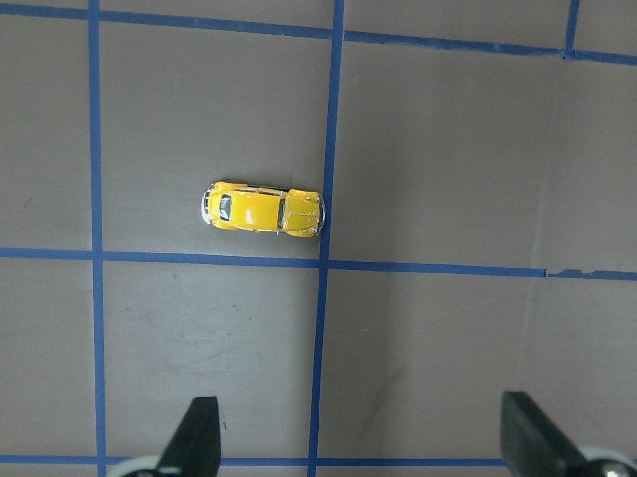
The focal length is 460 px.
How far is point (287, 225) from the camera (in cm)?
46.4
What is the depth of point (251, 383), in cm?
52.6
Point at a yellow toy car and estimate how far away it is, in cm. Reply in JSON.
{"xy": [231, 206], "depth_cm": 45.4}
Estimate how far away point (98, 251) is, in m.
0.488
